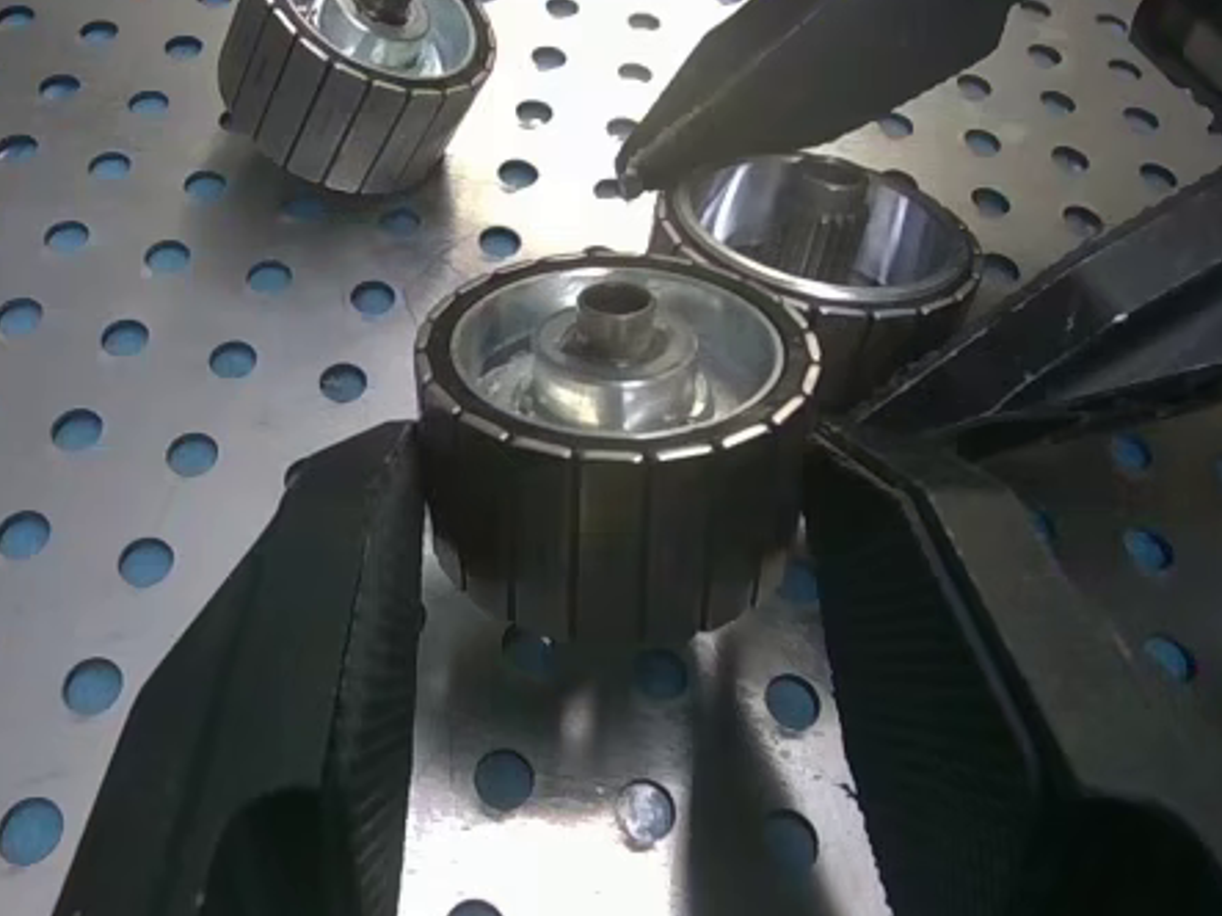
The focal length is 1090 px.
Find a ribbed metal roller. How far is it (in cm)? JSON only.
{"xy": [839, 238], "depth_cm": 13.9}
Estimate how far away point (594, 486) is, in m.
0.092
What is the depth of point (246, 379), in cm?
13.9
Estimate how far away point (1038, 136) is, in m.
0.183
